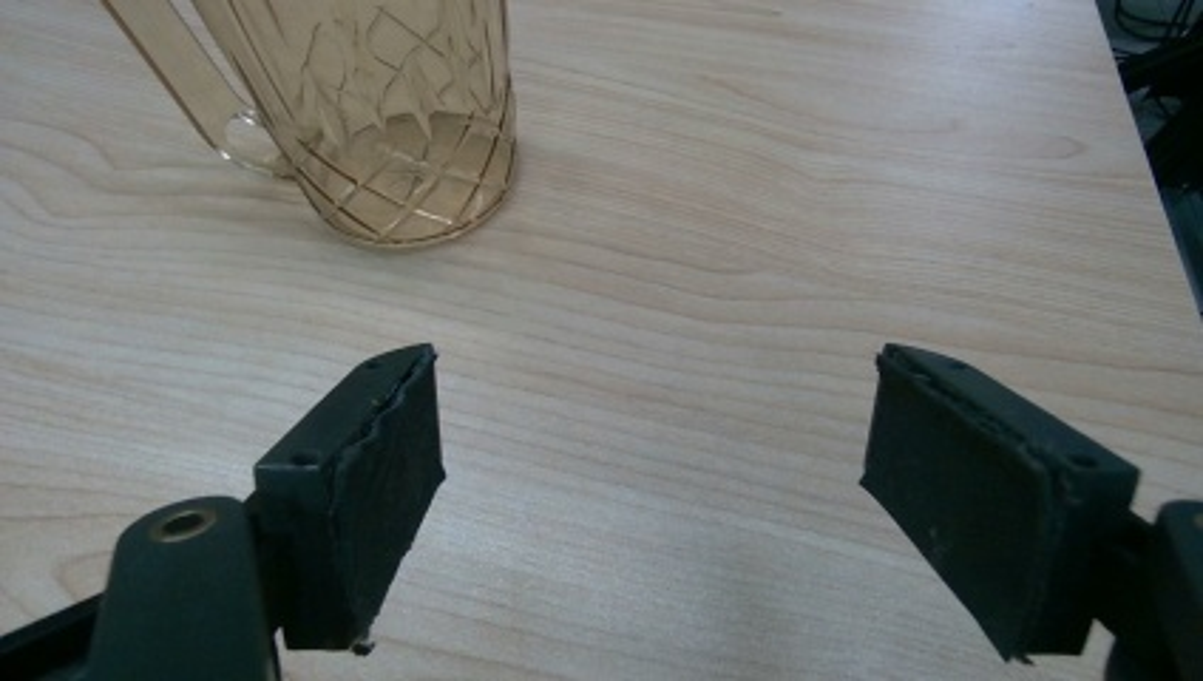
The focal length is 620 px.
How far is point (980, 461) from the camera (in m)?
0.072
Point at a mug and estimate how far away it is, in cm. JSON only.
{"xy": [373, 78], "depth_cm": 15.1}
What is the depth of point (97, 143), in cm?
22.1
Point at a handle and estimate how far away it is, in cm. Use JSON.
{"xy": [205, 103], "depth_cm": 18.9}
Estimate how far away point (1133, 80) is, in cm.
95.9
